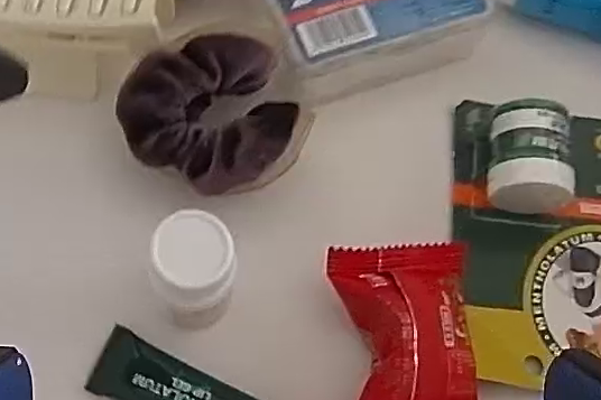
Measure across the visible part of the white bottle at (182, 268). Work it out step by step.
True span: about 2.5 cm
Opposite edges: (149, 268), (237, 268)
Span in pixels = 237 - 149 = 88 px
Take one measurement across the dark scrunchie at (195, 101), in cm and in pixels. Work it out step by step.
True span: about 5.3 cm
Opposite edges: (178, 46), (243, 191)
Span in pixels = sqrt((243 - 178)^2 + (191 - 46)^2) = 159 px
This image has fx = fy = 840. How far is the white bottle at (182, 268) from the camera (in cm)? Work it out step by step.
Distance = focal length * true span / span in pixels = 840 * 2.5 / 88 = 23.9 cm
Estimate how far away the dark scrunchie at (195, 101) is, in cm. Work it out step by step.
Distance = focal length * true span / span in pixels = 840 * 5.3 / 159 = 28.0 cm
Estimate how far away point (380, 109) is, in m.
0.316
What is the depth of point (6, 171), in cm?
29.7
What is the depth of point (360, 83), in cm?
30.7
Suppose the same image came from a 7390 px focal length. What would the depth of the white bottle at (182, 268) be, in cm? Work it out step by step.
Distance = focal length * true span / span in pixels = 7390 * 2.5 / 88 = 209.9 cm
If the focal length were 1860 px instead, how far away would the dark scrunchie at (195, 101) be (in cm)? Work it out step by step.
Distance = focal length * true span / span in pixels = 1860 * 5.3 / 159 = 62.0 cm
